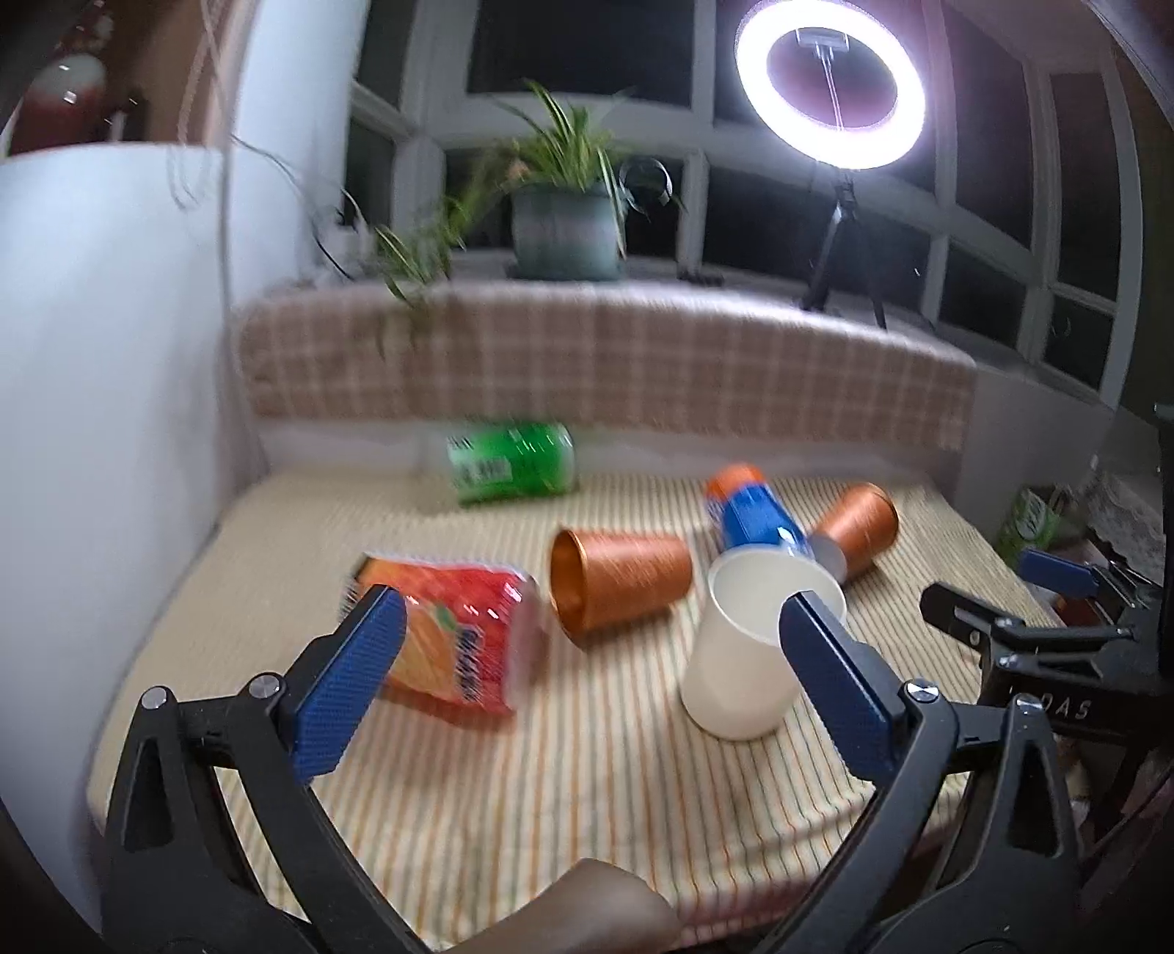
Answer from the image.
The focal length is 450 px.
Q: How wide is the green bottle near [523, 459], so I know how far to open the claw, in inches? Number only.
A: 2.7
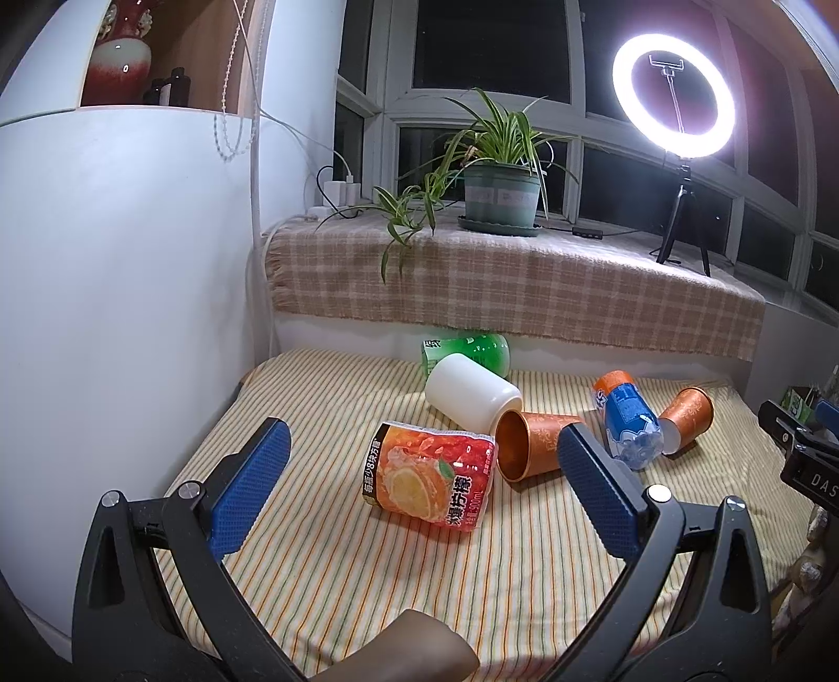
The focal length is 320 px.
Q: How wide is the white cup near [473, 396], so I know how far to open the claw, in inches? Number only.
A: 2.7
